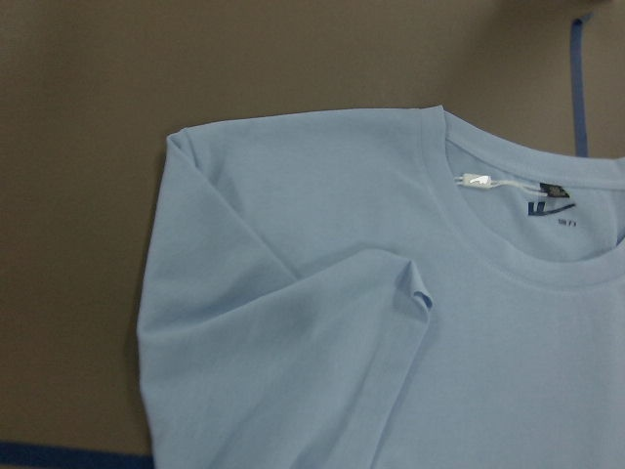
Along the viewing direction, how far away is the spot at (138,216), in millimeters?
240 millimeters
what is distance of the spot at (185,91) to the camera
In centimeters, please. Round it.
26 centimeters
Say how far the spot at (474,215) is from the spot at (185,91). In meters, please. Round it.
0.19 meters
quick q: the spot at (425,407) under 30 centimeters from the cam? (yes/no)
yes
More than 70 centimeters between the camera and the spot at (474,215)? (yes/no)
no
